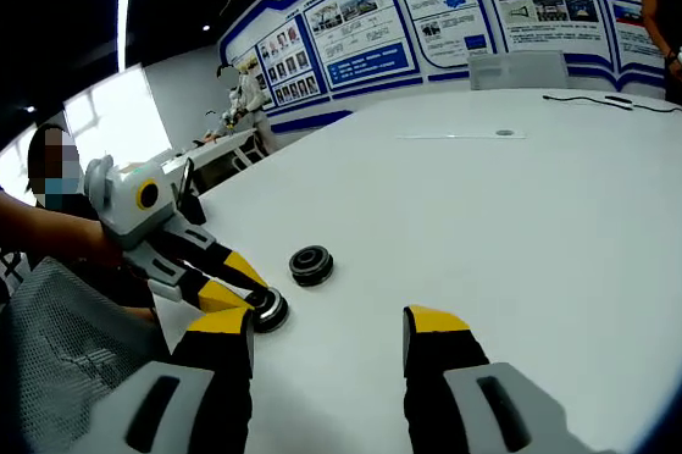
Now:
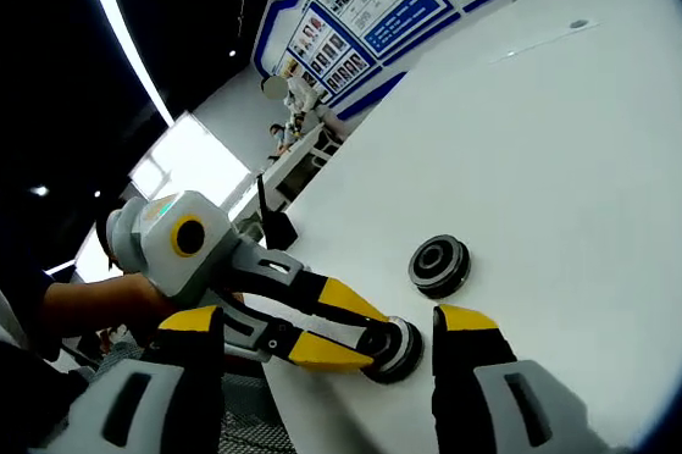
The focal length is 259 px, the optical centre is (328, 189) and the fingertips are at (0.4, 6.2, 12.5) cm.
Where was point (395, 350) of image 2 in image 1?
[269, 307]
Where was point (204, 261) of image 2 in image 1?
[150, 216]
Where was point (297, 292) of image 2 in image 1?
[209, 255]
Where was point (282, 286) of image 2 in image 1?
[200, 249]
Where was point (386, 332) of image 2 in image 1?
[265, 295]
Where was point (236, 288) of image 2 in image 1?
[165, 244]
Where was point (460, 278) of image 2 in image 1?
[323, 276]
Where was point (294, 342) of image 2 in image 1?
[203, 285]
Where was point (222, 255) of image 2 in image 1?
[161, 219]
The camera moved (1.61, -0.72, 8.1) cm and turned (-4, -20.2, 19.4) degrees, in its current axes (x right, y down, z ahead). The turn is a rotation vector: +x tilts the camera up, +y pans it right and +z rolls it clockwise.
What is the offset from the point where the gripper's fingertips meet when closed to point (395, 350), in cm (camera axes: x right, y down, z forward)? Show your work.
Match in image 1: (269, 307)
Lens distortion: too large to triangulate
Depth by eye ≈ 12.2 cm
Right of the camera ≈ 3.8 cm
Down from the camera ≈ 9.1 cm
Offset = (right, down, depth) - fingertips = (3.8, 9.1, 12.2) - (0.4, 6.2, 12.5) = (3.4, 2.9, -0.3) cm
Would closing now pinch that exact spot? no
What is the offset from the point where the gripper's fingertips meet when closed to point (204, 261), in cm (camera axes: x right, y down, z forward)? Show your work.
Match in image 1: (150, 216)
Lens distortion: too large to triangulate
Depth by eye ≈ 15.7 cm
Right of the camera ≈ -8.5 cm
Down from the camera ≈ 4.9 cm
Offset = (right, down, depth) - fingertips = (-8.5, 4.9, 15.7) - (0.4, 6.2, 12.5) = (-8.9, -1.3, 3.2) cm
Would closing now pinch that exact spot? no
